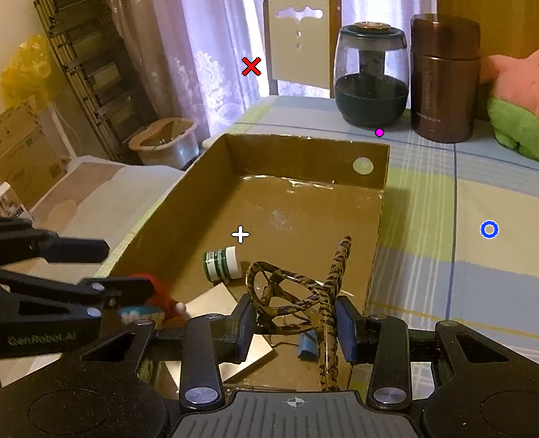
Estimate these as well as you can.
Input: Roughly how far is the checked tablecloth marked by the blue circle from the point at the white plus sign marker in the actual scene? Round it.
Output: I'd say 11 in.
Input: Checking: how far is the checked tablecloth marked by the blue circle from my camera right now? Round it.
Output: That's 12 in.
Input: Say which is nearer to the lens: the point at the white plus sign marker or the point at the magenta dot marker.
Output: The point at the white plus sign marker.
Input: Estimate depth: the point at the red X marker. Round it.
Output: Approximately 58 in.
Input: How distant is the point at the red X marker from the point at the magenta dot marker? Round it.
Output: They're about 47 in apart.
